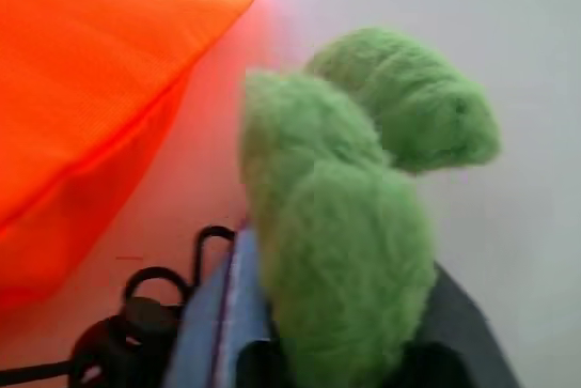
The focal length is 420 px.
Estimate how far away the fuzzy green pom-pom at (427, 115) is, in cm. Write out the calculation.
Physical size ≈ 3.1 cm
Endpoints: (351, 34), (472, 164)
Apparent size = sqrt((472 - 351)^2 + (164 - 34)^2) = 178 px
Distance = focal length * physical size / apparent size = 420 * 3.1 / 178 = 7.3 cm
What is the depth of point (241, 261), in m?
0.069
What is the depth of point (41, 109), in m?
0.090
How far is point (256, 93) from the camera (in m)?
0.064
